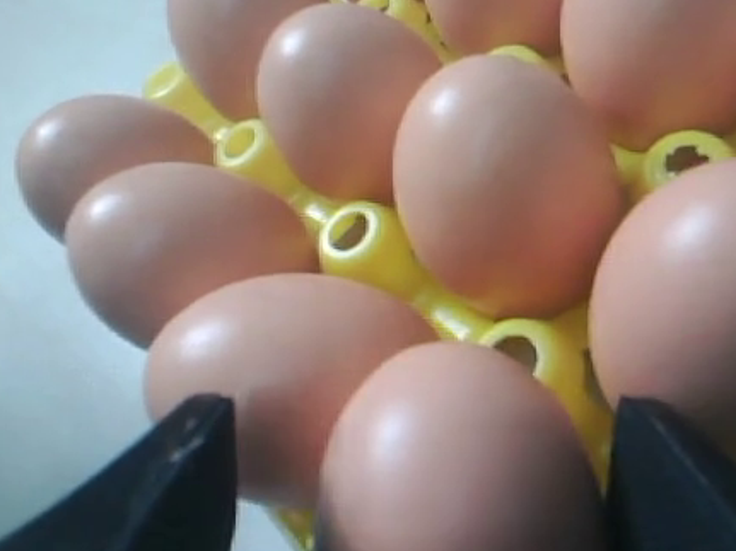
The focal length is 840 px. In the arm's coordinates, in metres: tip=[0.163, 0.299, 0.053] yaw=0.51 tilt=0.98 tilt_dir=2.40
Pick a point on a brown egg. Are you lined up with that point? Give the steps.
Brown egg: pixel (460, 546)
Spot straight below the gripper: (429, 454)
Gap right in the image ≈ 0.010 m
Gap up in the image ≈ -0.016 m
Image right, in the arm's axes = (cos(yaw), sin(yaw)) = (cos(0.51), sin(0.51)) = (0.873, 0.488)
Image up, in the arm's axes = (-sin(yaw), cos(yaw)) = (-0.488, 0.873)
Move = gap right × image right + gap up × image up = 0.010 × (0.873, 0.488) + (-0.016) × (-0.488, 0.873) = (0.017, -0.009) m
Goal = tip + move = (0.163, 0.299) + (0.017, -0.009) = (0.180, 0.290) m
Length of the move = √(0.017² + (-0.009)²) = 0.019 m
Lined up (within 0.02 m)? 0.019 < 0.02, so yes
